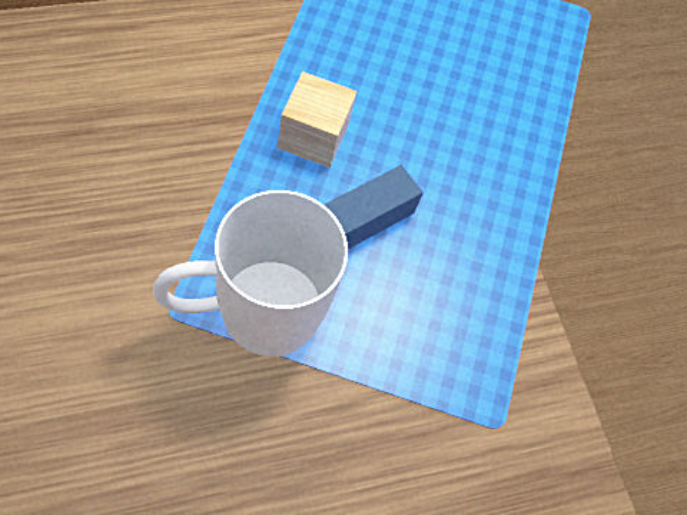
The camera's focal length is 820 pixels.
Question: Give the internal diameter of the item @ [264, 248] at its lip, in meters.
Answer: around 0.081 m

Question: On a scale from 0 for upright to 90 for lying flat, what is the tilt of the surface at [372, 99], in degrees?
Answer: around 90°

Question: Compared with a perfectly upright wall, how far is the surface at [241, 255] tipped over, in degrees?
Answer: around 5°

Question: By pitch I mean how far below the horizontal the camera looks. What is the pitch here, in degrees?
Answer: around 62°

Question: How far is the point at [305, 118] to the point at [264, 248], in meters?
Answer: around 0.111 m

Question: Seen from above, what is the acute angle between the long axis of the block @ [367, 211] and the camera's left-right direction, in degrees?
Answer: around 34°

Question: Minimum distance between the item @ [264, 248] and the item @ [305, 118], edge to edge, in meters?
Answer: around 0.095 m

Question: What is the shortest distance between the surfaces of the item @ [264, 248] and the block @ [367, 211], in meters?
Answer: around 0.030 m

